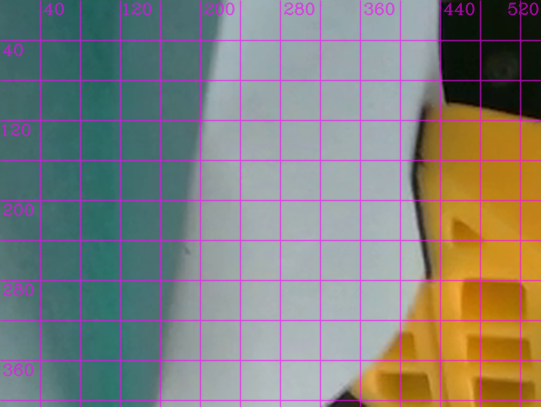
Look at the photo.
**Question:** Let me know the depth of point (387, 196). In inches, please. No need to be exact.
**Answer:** 5 inches.

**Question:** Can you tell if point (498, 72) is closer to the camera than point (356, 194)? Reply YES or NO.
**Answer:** NO.

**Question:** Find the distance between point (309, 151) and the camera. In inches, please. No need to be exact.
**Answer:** 4 inches.

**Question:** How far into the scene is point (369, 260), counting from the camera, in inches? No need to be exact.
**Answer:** 4 inches.

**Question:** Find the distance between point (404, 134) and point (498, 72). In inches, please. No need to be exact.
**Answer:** 4 inches.

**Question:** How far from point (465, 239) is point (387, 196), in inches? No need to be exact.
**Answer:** 1 inch.

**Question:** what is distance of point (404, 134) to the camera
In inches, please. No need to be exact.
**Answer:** 5 inches.

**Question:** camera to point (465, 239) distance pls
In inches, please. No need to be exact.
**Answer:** 5 inches.

